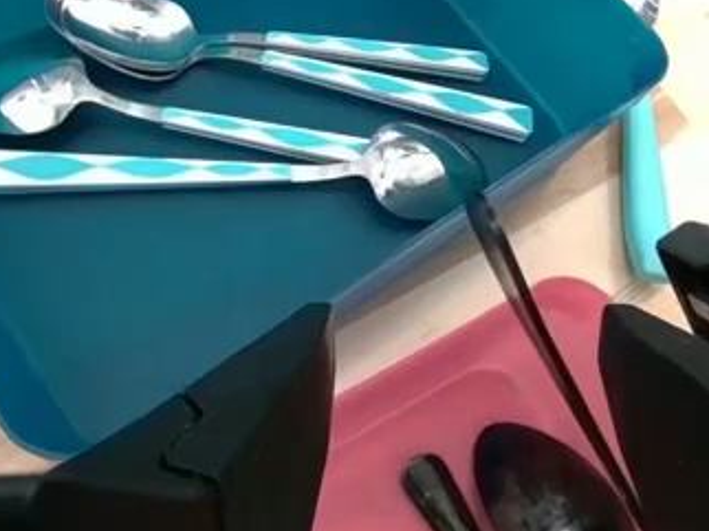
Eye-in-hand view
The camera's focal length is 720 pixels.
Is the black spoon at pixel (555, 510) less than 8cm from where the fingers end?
no
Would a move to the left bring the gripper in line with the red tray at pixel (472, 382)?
no
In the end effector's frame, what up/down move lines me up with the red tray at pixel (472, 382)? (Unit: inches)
down 3.8in
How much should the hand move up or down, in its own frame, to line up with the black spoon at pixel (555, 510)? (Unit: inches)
down 4.7in
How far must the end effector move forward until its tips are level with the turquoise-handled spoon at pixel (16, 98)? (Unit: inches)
6.5in
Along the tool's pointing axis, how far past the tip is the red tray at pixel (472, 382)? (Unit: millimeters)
134mm
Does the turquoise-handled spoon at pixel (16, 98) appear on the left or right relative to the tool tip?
left
